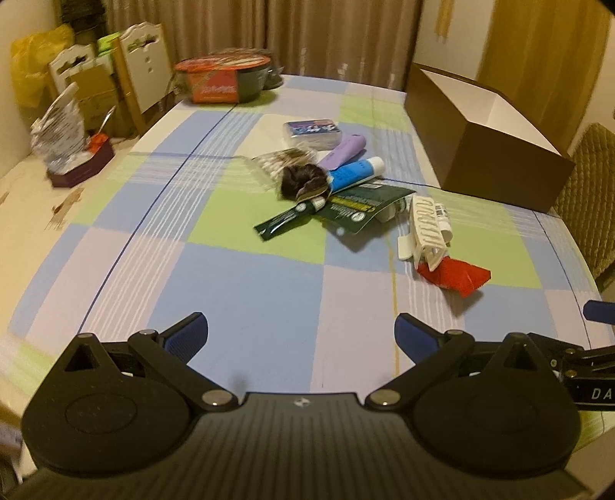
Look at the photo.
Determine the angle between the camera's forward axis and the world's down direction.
40°
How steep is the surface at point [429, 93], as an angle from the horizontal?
89°
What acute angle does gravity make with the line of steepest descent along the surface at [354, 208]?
65°
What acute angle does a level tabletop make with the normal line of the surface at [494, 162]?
1°
